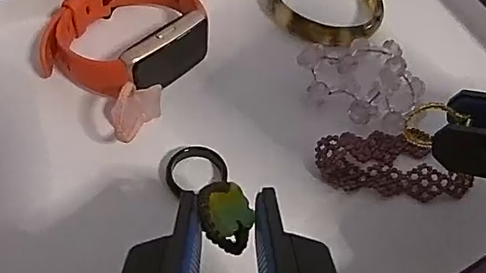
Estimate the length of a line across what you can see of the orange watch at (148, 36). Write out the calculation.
True span ≈ 7.0 cm
Edges: (41, 36), (207, 36)
Span in pixels = 207 − 41 = 166 px
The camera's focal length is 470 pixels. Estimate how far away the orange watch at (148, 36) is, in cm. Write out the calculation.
Distance from the camera = focal length × true span / span in pixels = 470 × 7.0 / 166 = 19.8 cm
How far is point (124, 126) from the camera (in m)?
0.173
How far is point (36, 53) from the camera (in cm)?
20.0
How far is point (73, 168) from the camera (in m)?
0.165
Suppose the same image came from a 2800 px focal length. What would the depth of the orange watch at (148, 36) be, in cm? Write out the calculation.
Distance from the camera = focal length × true span / span in pixels = 2800 × 7.0 / 166 = 118.1 cm
